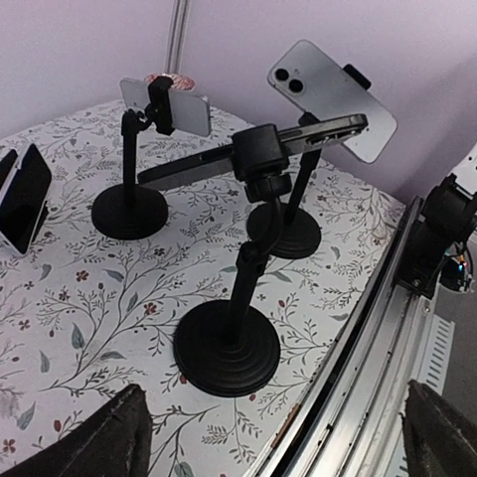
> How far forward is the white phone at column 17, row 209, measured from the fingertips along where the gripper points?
24.6 cm.
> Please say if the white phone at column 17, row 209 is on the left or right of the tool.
Left.
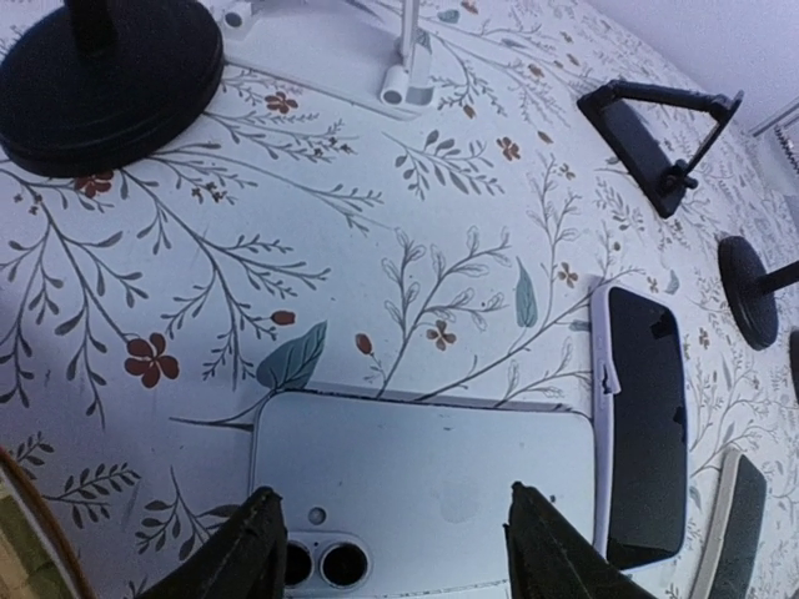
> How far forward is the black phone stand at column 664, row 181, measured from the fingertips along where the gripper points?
22.9 cm.
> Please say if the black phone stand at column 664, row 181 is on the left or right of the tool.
Right.
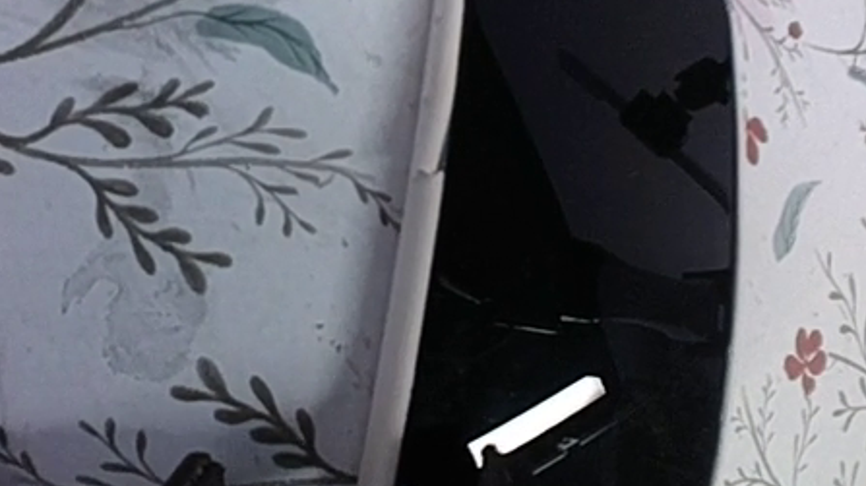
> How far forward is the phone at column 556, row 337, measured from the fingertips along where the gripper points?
2.0 cm.
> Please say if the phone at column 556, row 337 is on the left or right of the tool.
Right.
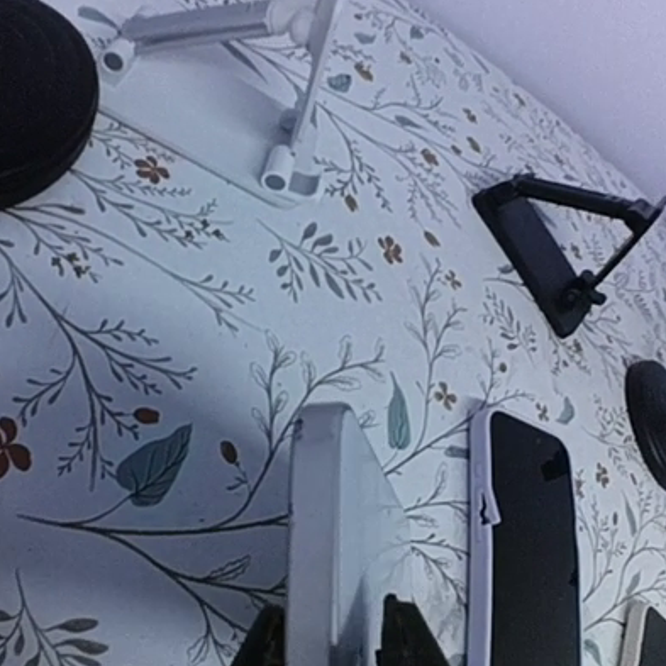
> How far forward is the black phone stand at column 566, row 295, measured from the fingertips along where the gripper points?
28.5 cm.
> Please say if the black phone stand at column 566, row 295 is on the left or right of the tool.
Right.
